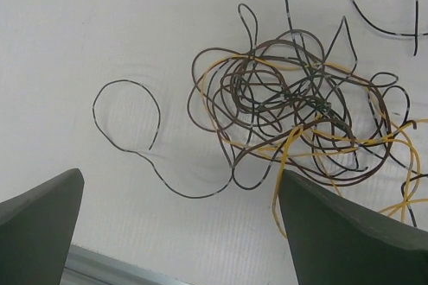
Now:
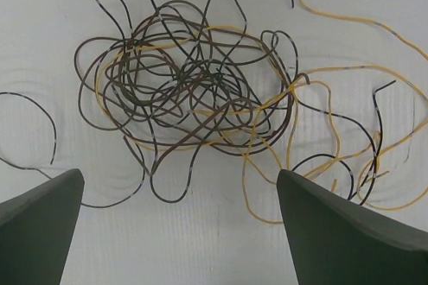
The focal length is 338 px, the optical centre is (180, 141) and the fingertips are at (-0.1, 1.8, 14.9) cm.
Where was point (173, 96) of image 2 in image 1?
[277, 109]
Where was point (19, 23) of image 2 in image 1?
[153, 24]
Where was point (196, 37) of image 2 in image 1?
[311, 66]
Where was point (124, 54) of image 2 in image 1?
[241, 67]
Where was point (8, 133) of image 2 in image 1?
[119, 115]
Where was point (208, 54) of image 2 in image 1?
[318, 84]
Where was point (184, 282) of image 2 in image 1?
out of view
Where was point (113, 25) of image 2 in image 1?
[245, 36]
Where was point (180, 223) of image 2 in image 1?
[249, 233]
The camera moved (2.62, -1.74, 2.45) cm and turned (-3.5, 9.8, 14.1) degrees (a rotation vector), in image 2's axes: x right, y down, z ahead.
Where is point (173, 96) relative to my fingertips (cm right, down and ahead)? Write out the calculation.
Match in image 1: (277, 109)
Lens distortion: small
Corrected for the turn = (277, 109) rotated by (3.5, -9.8, -14.1) degrees = (205, 74)
Disparity in x = 205 − 173 = 32 px
Pixels from centre = 205 − 180 = 25 px
Depth = (focal length × move right − pixels from centre × move ahead) ÷ disparity = (338 × 2.62 − 25 × 2.45) ÷ 32 = (885.56 − 61.25) ÷ 32 = 824.31 ÷ 32 = 25.8 cm
Right of the camera = (x − centre x) × depth ÷ focal length = (173 − 180) × 25.8 ÷ 338 = -0.5 cm
Down from the camera = (y − centre y) × depth ÷ focal length = (96 − 141) × 25.8 ÷ 338 = -3.4 cm
Offset = (right, down, depth) − fingertips = (-0.5, -3.4, 25.8) − (-0.1, 1.8, 14.9) = (-0.4, -5.2, 10.9) cm
If I closed now, would that point be between the fingertips? no
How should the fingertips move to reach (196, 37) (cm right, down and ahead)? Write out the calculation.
Match in image 1: (311, 66)
Lens distortion: small
Corrected for the turn = (311, 66) rotated by (3.5, -9.8, -14.1) degrees = (227, 26)
Disparity in x = 227 − 196 = 31 px
Pixels from centre = 227 − 180 = 47 px
Depth = (focal length × move right − pixels from centre × move ahead) ÷ disparity = (338 × 2.62 − 47 × 2.45) ÷ 31 = (885.56 − 115.15) ÷ 31 = 770.41 ÷ 31 = 24.9 cm
Right of the camera = (x − centre x) × depth ÷ focal length = (196 − 180) × 24.9 ÷ 338 = 1.2 cm
Down from the camera = (y − centre y) × depth ÷ focal length = (37 − 141) × 24.9 ÷ 338 = -7.7 cm
Offset = (right, down, depth) − fingertips = (1.2, -7.7, 24.9) − (-0.1, 1.8, 14.9) = (1.3, -9.5, 10.0) cm
If I closed now, would that point be between the fingertips? no
